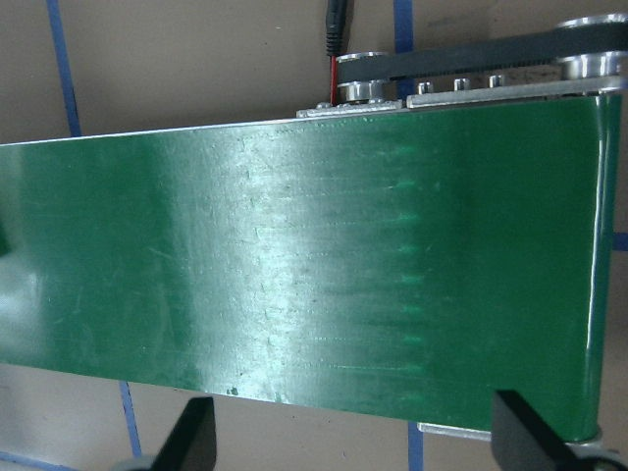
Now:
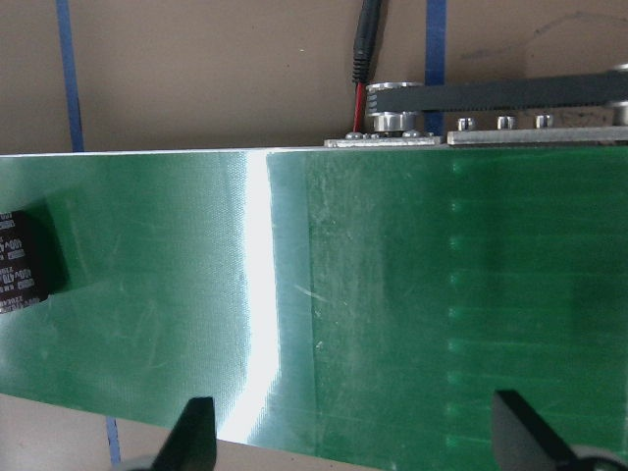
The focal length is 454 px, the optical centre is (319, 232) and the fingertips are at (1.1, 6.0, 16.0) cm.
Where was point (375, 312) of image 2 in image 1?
[354, 269]
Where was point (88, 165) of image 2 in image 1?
[84, 148]
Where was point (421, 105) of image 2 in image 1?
[388, 73]
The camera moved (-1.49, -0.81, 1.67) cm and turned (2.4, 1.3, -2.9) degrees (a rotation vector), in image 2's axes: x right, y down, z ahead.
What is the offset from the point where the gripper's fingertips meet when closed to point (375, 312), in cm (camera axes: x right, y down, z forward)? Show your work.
Match in image 1: (354, 269)
Lens distortion: small
Without the rotation = (354, 269) rotated by (-2.4, -1.3, 2.9) degrees = (341, 290)
Disparity in x = 341 - 375 = -34 px
Pixels from centre = 341 - 319 = 22 px
Depth = (focal length × move right - pixels from centre × move ahead) / disparity = (454 × (-1.49) - 22 × 1.67) / (-34) = (-676.46 - 36.74) / (-34) = -713.2 / (-34) = 21.0 cm
Right of the camera = (x - centre x) × depth / focal length = (375 - 319) × 21.0 / 454 = 2.6 cm
Down from the camera = (y - centre y) × depth / focal length = (312 - 232) × 21.0 / 454 = 3.7 cm
Offset = (right, down, depth) - fingertips = (2.6, 3.7, 21.0) - (1.1, 6.0, 16.0) = (1.5, -2.3, 5.0) cm
Between the fingers? no
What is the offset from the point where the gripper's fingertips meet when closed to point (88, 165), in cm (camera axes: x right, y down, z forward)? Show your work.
Match in image 1: (84, 148)
Lens distortion: small
Without the rotation = (84, 148) rotated by (-2.4, -1.3, 2.9) degrees = (77, 155)
Disparity in x = 77 - 88 = -11 px
Pixels from centre = 77 - 319 = -242 px
Depth = (focal length × move right - pixels from centre × move ahead) / disparity = (454 × (-1.49) - (-242) × 1.67) / (-11) = (-676.46 - (-404.14)) / (-11) = -272.32 / (-11) = 24.8 cm
Right of the camera = (x - centre x) × depth / focal length = (88 - 319) × 24.8 / 454 = -12.6 cm
Down from the camera = (y - centre y) × depth / focal length = (165 - 232) × 24.8 / 454 = -3.7 cm
Offset = (right, down, depth) - fingertips = (-12.6, -3.7, 24.8) - (1.1, 6.0, 16.0) = (-13.7, -9.7, 8.8) cm
Between the fingers? no
